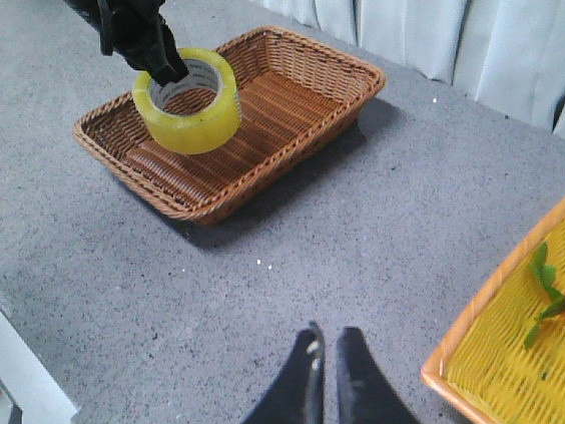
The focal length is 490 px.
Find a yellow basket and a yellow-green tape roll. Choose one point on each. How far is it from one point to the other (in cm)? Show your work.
Yellow basket: at (559, 401), depth ≈ 40.8 cm
Yellow-green tape roll: at (203, 130), depth ≈ 51.0 cm
Difference in the image plane ≈ 40.2 cm
Depth difference = 51.0 - 40.8 = 10.2 cm
Straight-line distance = sqrt(difference in the image plane^2 + depth difference^2) = sqrt(40.2^2 + 10.2^2) = 41.5 cm
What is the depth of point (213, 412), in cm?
42.4
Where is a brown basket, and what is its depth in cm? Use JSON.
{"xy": [304, 89], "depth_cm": 70.9}
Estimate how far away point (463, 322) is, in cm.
39.7
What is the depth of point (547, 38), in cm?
56.6
